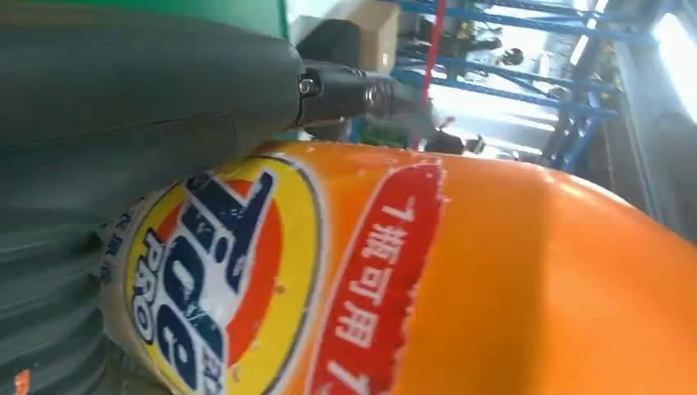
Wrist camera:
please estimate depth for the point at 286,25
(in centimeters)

81.4 centimeters

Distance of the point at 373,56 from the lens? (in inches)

41.8 inches

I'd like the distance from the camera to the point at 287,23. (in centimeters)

81.3 centimeters

